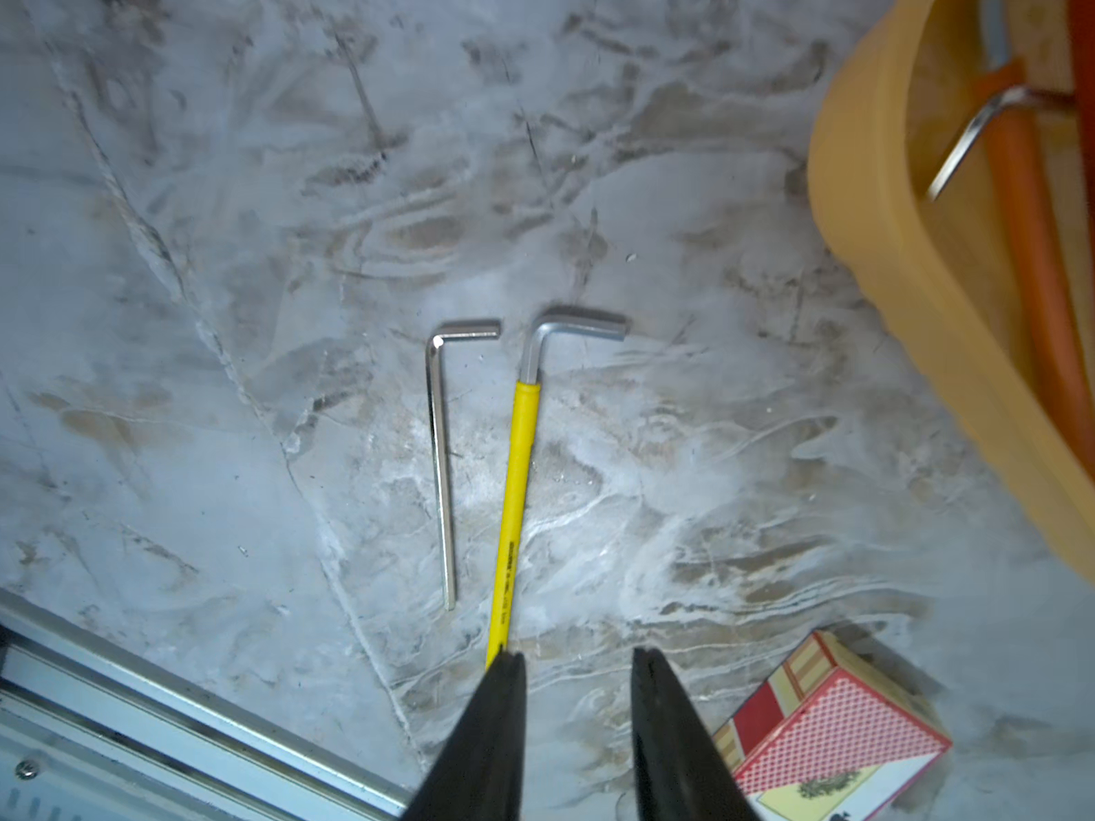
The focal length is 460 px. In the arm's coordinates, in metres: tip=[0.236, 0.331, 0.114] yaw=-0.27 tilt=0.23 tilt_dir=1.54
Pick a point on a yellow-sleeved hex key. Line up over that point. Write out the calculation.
Yellow-sleeved hex key: pixel (517, 464)
Where the gripper would land: (597, 484)
Gap right in the picture ≈ -0.032 m
Gap up in the picture ≈ 0.010 m
Picture right, in the arm's axes = (cos(yaw), sin(yaw)) = (cos(-0.27), sin(-0.27)) = (0.964, -0.267)
Picture up, in the arm's axes = (-sin(yaw), cos(yaw)) = (0.267, 0.964)
Move = gap right × picture right + gap up × picture up = -0.032 × (0.964, -0.267) + 0.010 × (0.267, 0.964) = (-0.028, 0.018) m
Goal = tip + move = (0.236, 0.331) + (-0.028, 0.018) = (0.208, 0.349) m
Length of the move = √((-0.028)² + 0.018²) = 0.033 m
Lined up to begin with (within 0.02 m)? 0.033 ≥ 0.02, so no
